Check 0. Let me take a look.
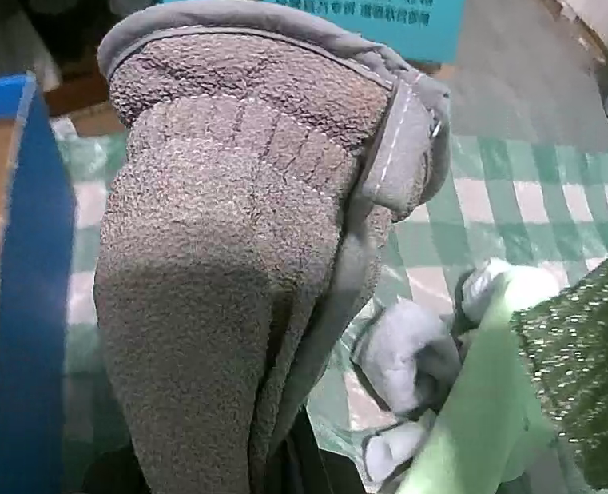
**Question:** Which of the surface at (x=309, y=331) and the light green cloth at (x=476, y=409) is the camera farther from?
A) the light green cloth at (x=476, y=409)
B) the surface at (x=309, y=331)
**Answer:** A

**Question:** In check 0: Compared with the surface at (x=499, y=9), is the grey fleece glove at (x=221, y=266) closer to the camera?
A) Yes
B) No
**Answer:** A

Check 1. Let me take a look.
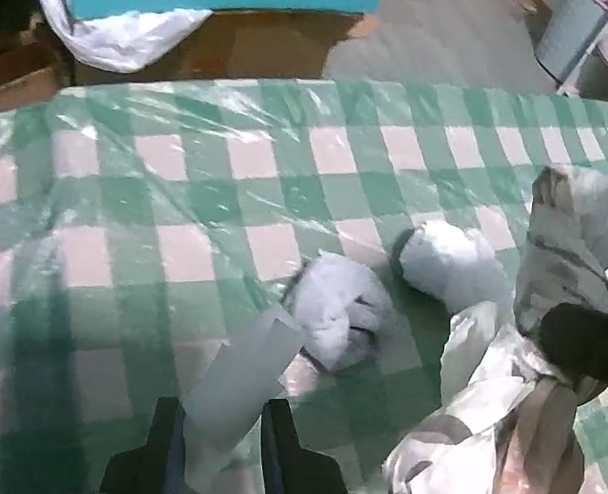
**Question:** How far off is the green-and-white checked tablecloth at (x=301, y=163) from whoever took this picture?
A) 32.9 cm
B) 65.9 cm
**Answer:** A

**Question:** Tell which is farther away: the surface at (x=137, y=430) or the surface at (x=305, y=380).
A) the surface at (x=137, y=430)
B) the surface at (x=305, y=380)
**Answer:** B

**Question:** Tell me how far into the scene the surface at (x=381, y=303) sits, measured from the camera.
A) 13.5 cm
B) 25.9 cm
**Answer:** B

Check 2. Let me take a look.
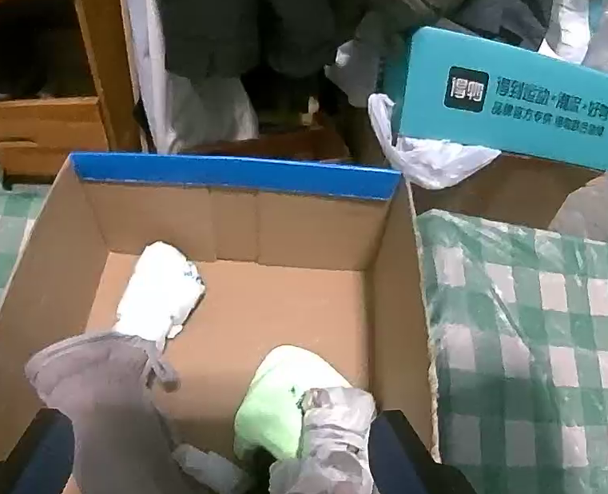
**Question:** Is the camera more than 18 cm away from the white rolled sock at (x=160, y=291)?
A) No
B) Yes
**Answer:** B

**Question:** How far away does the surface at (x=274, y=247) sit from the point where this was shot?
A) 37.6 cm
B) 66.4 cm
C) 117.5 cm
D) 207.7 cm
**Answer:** A

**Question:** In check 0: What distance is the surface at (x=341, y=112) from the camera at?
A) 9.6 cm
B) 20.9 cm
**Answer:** A

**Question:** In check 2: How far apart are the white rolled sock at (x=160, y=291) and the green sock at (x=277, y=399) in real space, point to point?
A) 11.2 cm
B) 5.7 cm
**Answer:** A

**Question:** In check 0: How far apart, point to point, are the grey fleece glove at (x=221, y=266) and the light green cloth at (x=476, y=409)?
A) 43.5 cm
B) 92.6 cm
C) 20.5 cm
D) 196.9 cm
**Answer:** C

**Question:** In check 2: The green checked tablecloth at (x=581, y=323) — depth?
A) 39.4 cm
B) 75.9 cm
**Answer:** A

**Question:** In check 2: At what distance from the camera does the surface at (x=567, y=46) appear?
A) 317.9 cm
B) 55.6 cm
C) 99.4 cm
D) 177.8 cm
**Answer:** B

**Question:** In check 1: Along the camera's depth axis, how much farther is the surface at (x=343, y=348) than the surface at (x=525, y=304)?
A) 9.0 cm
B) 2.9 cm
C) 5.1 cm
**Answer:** A

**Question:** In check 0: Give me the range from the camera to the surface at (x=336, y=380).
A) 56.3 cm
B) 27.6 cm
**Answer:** B

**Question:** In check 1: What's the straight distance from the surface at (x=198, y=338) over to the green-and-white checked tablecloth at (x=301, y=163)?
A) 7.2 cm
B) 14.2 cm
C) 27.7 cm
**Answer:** B

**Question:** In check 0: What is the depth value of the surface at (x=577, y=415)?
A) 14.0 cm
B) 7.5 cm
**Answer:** A

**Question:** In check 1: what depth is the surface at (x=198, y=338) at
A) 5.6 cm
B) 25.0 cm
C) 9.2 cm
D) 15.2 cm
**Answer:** B

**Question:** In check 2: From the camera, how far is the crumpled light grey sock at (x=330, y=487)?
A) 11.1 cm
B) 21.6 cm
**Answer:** B

